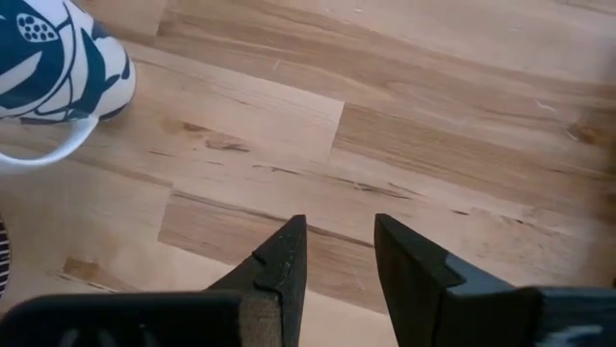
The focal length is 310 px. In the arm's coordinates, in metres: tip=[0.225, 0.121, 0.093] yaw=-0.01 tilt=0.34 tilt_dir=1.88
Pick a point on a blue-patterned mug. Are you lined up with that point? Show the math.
Blue-patterned mug: pixel (67, 68)
Where the gripper would land: (346, 195)
Offset right in the image ≈ -0.142 m
Offset up in the image ≈ 0.070 m
Image right, in the arm's axes = (cos(yaw), sin(yaw)) = (cos(-0.01), sin(-0.01)) = (1.000, -0.010)
Image up, in the arm's axes = (-sin(yaw), cos(yaw)) = (0.010, 1.000)
Move = offset right · image right + offset up · image up = -0.142 · (1.000, -0.010) + 0.070 · (0.010, 1.000) = (-0.141, 0.071) m
New position = tip + move = (0.225, 0.121) + (-0.141, 0.071) = (0.084, 0.192) m
Distance to move = √((-0.141)² + 0.071²) = 0.158 m
Lined up (within 0.02 m)? 0.158 ≥ 0.02, so no
